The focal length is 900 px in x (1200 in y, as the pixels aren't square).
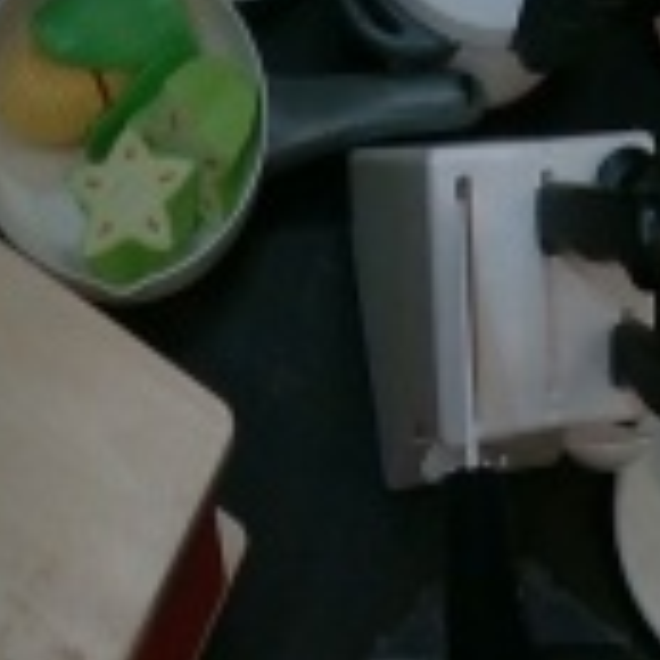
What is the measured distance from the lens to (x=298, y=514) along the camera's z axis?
0.35 meters

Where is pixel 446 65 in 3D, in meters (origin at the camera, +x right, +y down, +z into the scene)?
(0.050, -0.082, 0.384)

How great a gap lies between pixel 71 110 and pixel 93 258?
49 millimetres

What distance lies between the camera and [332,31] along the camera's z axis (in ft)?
1.35

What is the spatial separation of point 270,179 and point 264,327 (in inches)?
1.96

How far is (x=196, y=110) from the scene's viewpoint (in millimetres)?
361

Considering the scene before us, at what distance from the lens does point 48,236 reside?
0.36m

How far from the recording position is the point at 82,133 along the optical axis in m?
0.37

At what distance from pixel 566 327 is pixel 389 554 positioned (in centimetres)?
11.8

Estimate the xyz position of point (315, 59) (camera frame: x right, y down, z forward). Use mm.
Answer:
(-4, -87, 407)

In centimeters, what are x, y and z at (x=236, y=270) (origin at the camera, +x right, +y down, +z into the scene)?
(-3.7, -1.7, 37.6)

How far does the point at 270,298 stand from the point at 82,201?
0.243 ft

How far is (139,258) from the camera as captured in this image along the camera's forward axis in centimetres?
34.5

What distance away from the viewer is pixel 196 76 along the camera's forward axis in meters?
0.37

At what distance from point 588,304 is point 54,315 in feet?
0.48

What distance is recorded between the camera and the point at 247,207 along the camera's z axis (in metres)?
0.36

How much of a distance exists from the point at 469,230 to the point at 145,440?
9.8 cm

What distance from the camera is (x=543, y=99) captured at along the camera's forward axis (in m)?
0.41
